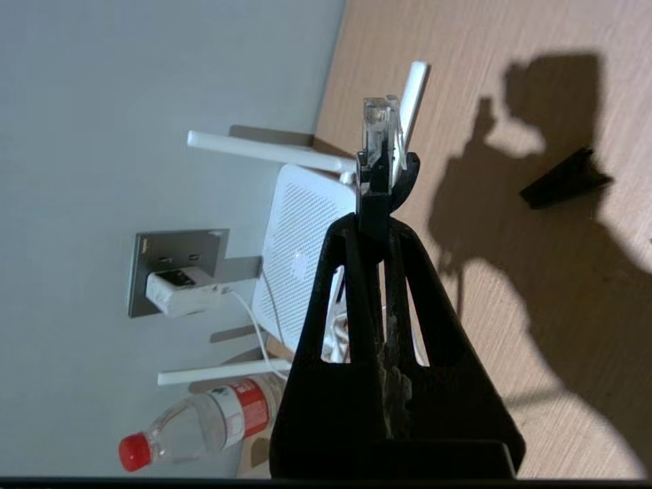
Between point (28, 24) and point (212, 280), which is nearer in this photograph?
point (28, 24)

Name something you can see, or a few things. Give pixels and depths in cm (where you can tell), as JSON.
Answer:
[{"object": "grey wall socket", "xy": [176, 248], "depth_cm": 44.5}, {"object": "plastic water bottle", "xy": [203, 420]}, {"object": "white router", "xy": [303, 248], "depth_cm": 52.3}, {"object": "adapter", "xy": [181, 293], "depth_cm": 42.8}]

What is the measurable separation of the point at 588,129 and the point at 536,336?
17.4 cm

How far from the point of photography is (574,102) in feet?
1.140

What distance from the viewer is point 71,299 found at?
39.8 centimetres

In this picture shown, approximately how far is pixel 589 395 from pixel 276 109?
0.386 m

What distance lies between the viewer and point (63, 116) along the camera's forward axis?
34.2cm

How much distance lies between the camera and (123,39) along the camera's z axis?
1.145 ft

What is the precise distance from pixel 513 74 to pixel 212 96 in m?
0.269

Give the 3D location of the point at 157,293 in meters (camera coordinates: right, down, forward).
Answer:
(-0.165, 0.048, 0.433)

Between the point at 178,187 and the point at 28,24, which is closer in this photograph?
the point at 28,24

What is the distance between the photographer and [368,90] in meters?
0.496

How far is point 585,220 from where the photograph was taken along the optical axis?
345 mm

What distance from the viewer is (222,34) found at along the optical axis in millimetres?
396

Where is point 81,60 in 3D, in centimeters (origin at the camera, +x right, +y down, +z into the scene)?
(-18.5, -13.9, 33.6)

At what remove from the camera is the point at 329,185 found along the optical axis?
0.485 m

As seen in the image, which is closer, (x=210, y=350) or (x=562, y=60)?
(x=562, y=60)

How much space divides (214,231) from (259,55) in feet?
0.592
